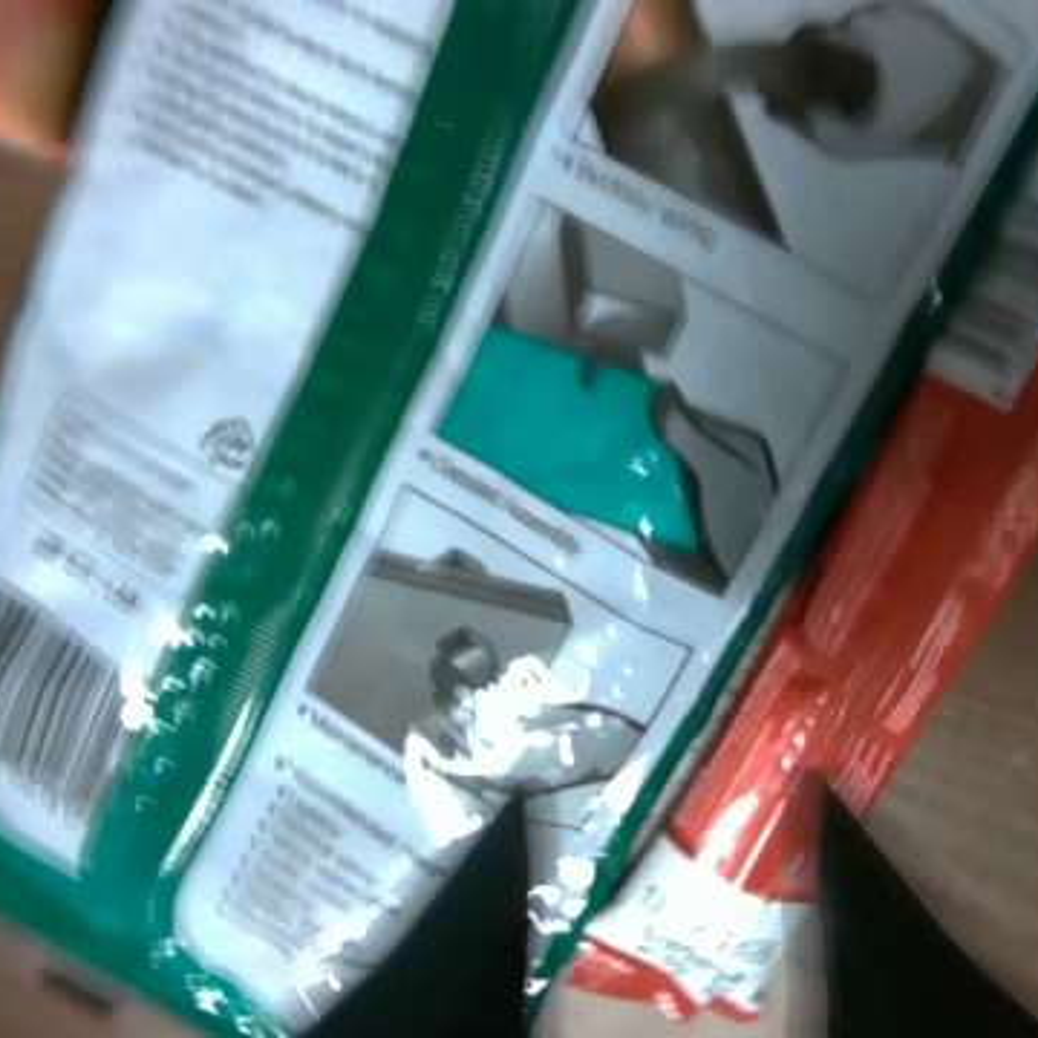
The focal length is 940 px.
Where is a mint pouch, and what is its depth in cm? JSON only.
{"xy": [477, 330], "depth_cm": 13.9}
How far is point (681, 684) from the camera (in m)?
0.14
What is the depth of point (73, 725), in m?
0.16
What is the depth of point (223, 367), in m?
0.15
